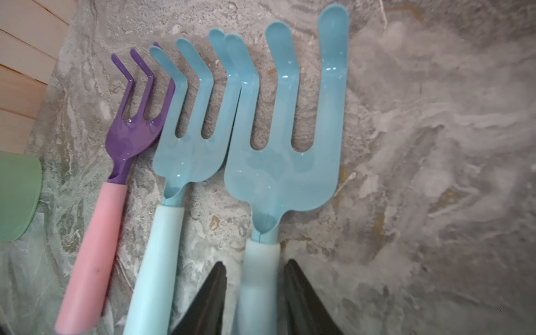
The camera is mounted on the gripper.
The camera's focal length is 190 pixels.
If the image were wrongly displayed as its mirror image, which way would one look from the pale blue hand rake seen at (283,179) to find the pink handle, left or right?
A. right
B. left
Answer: A
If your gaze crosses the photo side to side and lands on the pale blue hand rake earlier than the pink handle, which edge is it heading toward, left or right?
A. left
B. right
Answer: A
